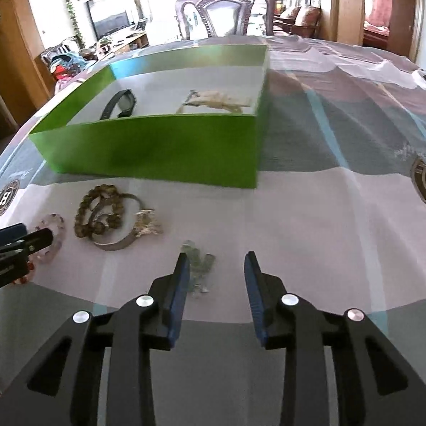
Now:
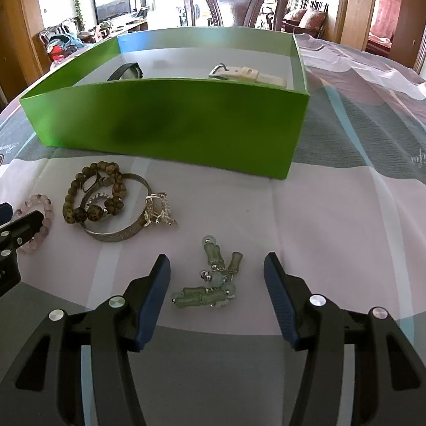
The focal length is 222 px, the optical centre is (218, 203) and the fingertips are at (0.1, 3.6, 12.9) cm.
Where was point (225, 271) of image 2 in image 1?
[199, 269]
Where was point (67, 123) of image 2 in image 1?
[71, 153]
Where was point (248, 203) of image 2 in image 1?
[222, 211]
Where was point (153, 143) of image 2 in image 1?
[145, 166]
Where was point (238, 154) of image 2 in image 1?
[211, 171]
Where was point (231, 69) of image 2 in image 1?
[202, 94]
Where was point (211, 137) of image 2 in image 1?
[187, 159]
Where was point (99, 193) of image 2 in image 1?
[102, 211]
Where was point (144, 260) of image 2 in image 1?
[139, 263]
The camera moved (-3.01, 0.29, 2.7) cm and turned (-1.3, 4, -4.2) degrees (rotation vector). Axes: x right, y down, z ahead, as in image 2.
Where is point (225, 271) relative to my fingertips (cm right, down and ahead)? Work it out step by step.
In image 1: (199, 269)
Lens distortion: small
Corrected for the turn = (199, 269) rotated by (1.3, -4, 4.2) degrees = (179, 262)
Shift in x = 179 − 225 = -46 px
Pixels from centre = 179 − 218 = -39 px
Depth = (focal length × move right − pixels from centre × move ahead) / shift = (222 × (-3.01) − (-39) × 2.7) / (-46) = (-668.22 − (-105.3)) / (-46) = -562.92 / (-46) = 12.2 cm
Right of the camera ≈ 0.4 cm
Down from the camera ≈ 3.9 cm
From the fingertips = (right, down, depth) − fingertips = (0.4, 3.9, 12.2) − (0.1, 3.6, 12.9) = (0.3, 0.3, -0.7) cm
If I closed now, would that point be between the fingertips? yes
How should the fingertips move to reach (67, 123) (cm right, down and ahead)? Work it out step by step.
In image 1: (71, 153)
Lens distortion: too large to triangulate
Estimated depth ≈ 16.1 cm
Right of the camera ≈ -14.1 cm
Down from the camera ≈ -7.4 cm
From the fingertips = (right, down, depth) − fingertips = (-14.1, -7.4, 16.1) − (0.1, 3.6, 12.9) = (-14.2, -11.0, 3.2) cm
If I closed now, would that point be between the fingertips? no
